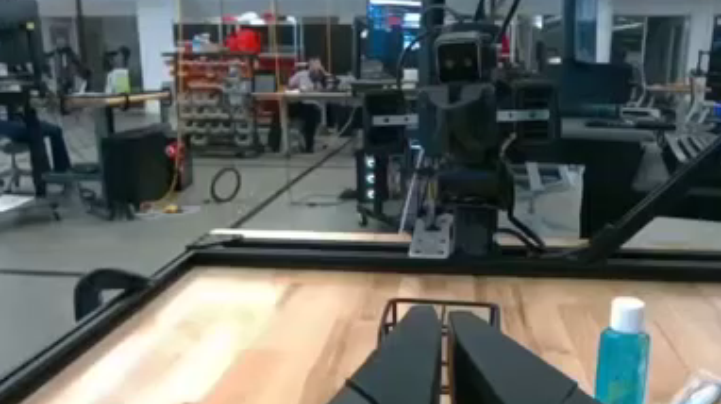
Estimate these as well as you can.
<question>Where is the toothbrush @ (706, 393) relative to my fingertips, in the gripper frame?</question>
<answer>right by 22.8 cm / down by 21.5 cm / forward by 28.9 cm</answer>
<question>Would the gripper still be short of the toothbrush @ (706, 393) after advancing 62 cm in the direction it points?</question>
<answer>nope</answer>
